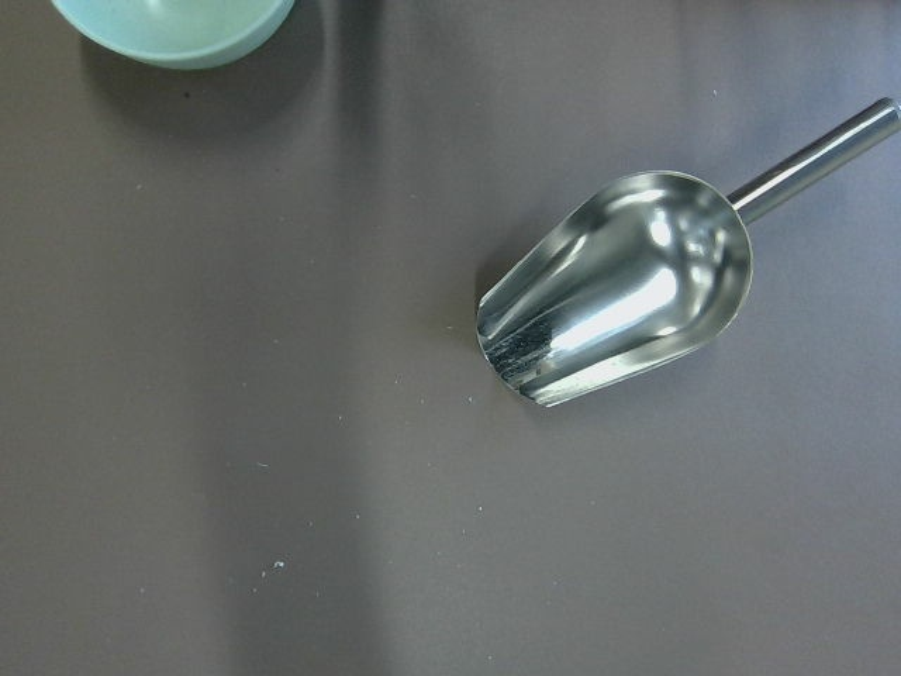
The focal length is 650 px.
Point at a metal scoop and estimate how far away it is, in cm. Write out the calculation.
Location: (620, 290)
Edges: (647, 174), (744, 297)
Span in the image = √((744 − 647)² + (297 − 174)²) = 157 px
Actual span ≈ 8.0 cm
Distance = focal length × actual span / span in the image = 650 × 8.0 / 157 = 33.1 cm
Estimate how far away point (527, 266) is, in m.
0.347
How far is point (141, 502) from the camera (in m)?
0.368
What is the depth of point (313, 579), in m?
0.371
